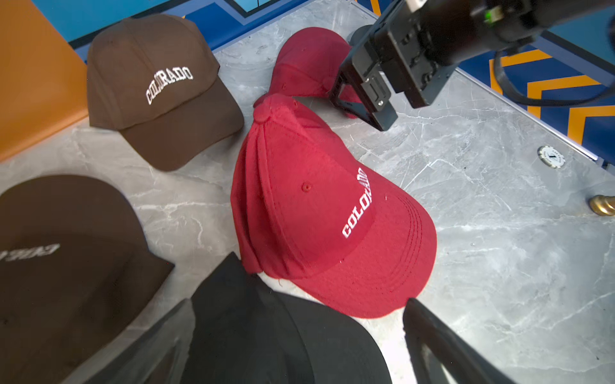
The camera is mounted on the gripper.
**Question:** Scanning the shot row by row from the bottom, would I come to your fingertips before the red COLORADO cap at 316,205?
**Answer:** Yes.

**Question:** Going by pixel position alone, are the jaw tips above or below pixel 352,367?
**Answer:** Above.

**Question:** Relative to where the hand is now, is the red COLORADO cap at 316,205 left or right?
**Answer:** Right.

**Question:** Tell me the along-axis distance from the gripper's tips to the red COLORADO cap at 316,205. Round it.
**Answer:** 4 in.

